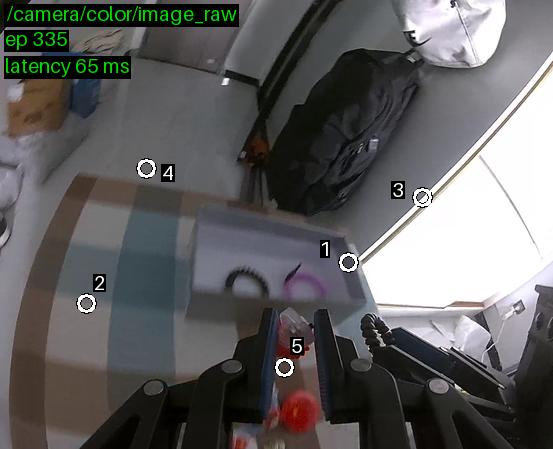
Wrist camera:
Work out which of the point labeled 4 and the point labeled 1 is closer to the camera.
the point labeled 1
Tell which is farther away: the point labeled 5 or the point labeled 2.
the point labeled 5
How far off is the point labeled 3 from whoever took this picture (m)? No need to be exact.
0.42 meters
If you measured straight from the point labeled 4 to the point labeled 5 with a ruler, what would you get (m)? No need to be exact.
0.96 meters
